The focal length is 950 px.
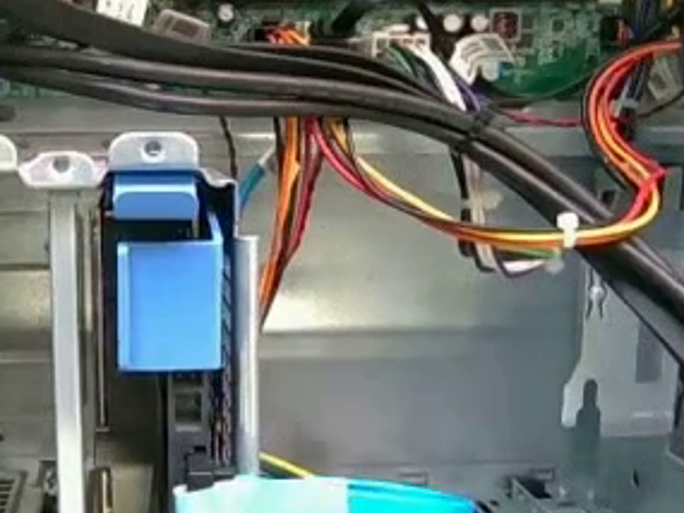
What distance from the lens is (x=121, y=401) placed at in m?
0.192

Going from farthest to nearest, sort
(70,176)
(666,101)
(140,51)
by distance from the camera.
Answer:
(666,101) → (140,51) → (70,176)

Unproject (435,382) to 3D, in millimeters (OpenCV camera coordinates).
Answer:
(34, 48, 372)

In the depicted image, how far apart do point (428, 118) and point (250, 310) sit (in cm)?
9.9

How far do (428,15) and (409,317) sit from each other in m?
0.114

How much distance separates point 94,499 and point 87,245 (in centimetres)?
5.5

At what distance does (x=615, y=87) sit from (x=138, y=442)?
0.209 m

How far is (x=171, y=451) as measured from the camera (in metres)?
0.197

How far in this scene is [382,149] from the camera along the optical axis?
1.164 ft

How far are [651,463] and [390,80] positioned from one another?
0.539ft

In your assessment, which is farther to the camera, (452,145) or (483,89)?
(483,89)

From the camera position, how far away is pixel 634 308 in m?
0.272

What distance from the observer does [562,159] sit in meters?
0.351

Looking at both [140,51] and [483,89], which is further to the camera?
[483,89]

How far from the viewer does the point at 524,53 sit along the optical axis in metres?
0.344

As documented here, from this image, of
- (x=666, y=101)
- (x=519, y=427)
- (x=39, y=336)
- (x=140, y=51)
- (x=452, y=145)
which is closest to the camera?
(x=140, y=51)

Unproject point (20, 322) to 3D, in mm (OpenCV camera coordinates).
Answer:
(-116, 24, 329)

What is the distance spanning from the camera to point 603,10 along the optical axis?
0.348 m

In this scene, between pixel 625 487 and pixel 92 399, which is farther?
pixel 625 487

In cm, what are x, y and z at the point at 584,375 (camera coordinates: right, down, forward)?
(7.6, 3.8, 31.9)

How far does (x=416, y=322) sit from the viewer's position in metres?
0.367

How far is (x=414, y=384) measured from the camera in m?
0.370
